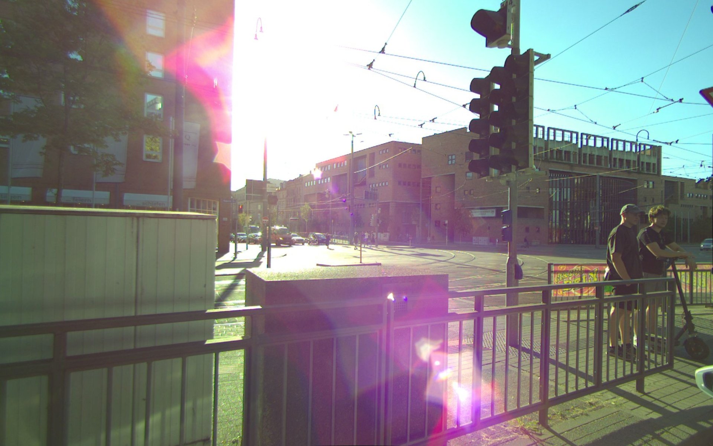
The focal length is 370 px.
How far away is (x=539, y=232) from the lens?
209 feet

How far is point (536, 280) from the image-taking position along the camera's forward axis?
12.4 m

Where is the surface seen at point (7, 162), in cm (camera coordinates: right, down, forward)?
(-1722, -295, 1791)

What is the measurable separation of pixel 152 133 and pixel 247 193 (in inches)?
714

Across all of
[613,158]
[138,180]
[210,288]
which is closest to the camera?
[210,288]

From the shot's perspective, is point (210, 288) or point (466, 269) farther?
point (466, 269)

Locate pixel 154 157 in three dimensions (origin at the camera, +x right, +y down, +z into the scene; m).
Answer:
(-14.10, -4.51, 25.16)

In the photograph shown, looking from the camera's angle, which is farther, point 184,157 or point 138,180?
point 138,180

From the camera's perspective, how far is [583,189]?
64.8 metres

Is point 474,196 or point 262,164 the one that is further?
point 474,196

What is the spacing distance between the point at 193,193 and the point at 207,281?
57.3ft

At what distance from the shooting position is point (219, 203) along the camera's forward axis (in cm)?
2700

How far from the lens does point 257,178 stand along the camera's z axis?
3235 cm

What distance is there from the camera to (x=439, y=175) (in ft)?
242

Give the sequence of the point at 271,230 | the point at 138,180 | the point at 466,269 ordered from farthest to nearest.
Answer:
1. the point at 271,230
2. the point at 138,180
3. the point at 466,269

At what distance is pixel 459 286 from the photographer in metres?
10.6

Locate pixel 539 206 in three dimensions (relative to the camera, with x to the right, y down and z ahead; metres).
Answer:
(31.75, -3.21, 64.35)

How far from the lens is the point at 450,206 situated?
240 ft

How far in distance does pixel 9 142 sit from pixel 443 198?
2556 inches

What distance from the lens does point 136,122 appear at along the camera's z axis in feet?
41.9

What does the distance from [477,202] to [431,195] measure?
10782 mm

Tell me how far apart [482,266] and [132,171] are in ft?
74.8

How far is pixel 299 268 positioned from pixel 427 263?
6.67 m
